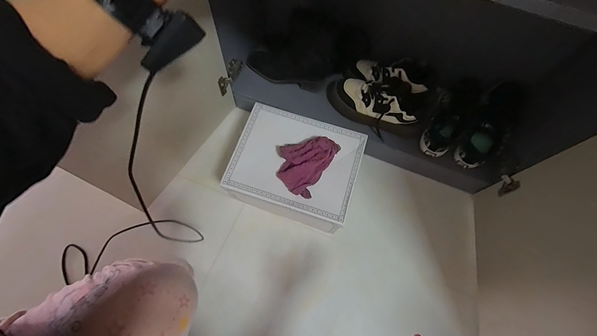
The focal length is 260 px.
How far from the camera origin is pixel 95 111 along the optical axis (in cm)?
38.7

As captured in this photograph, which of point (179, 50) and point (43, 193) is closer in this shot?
point (179, 50)

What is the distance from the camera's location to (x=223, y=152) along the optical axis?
777 millimetres

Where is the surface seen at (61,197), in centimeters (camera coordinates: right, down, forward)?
(-54.6, 6.7, 59.0)

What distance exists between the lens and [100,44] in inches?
9.11

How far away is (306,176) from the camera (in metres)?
0.575

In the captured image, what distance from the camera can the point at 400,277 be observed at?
2.217 feet

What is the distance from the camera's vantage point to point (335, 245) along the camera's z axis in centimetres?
67.1

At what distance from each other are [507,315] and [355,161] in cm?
44.9

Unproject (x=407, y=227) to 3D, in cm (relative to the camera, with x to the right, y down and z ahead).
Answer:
(31.6, 17.3, 73.9)

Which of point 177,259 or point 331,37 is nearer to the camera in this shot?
point 177,259

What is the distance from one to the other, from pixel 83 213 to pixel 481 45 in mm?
1097

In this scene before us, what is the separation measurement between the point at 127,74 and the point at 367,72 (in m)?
0.594

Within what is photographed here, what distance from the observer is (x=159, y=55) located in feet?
0.888

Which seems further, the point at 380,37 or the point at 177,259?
the point at 380,37

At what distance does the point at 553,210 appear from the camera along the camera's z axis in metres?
0.564

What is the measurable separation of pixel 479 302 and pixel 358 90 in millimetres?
606

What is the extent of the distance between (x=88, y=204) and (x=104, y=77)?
1.413 ft

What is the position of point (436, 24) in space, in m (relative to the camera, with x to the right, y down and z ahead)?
(0.369, -0.384, 0.685)

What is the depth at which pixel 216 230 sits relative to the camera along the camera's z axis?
664 millimetres

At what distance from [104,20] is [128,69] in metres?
0.168
